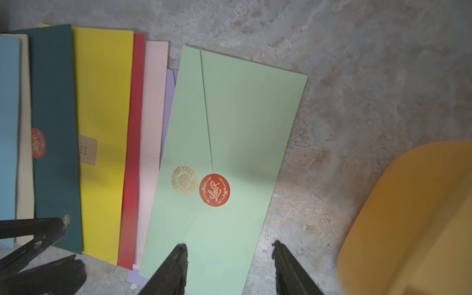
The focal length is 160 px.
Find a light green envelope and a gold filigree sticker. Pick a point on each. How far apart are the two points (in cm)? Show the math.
Light green envelope: pixel (229, 122), depth ~ 15.5 cm
Gold filigree sticker: pixel (184, 180), depth ~ 16.9 cm
Offset in the image plane ~ 7.0 cm
Depth offset = 16.9 - 15.5 = 1.4 cm
Straight-line distance = sqrt(offset in the image plane**2 + depth offset**2) = sqrt(7.0**2 + 1.4**2) = 7.1 cm
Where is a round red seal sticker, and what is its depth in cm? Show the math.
Location: (214, 190)
Edge pixels: (212, 206), (217, 174)
Span in pixels = sqrt((217 - 212)**2 + (206 - 174)**2) = 32 px
Actual span ~ 3.1 cm
Depth = focal length * actual span / span in pixels = 160 * 3.1 / 32 = 15.5 cm
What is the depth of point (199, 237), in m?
0.173
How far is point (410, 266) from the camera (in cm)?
8.4
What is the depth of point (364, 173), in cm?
14.3
